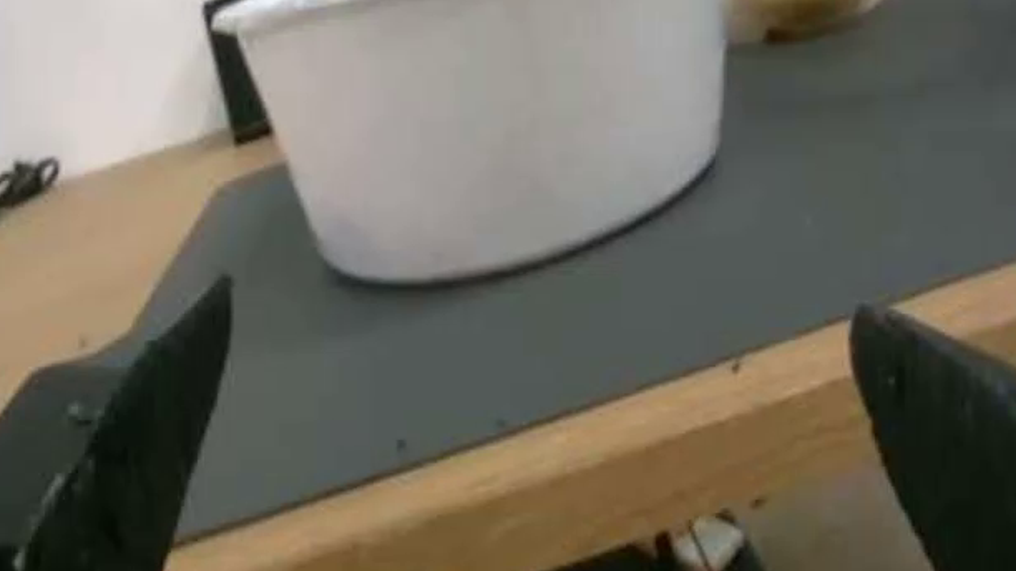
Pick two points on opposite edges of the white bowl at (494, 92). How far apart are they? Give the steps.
Real size ≈ 17.6 cm
Edges: (287, 160), (723, 19)
Size in the image = √((723 − 287)² + (160 − 19)²) = 458 px
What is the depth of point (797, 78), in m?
0.416
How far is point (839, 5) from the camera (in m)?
0.476
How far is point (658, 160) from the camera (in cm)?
30.3
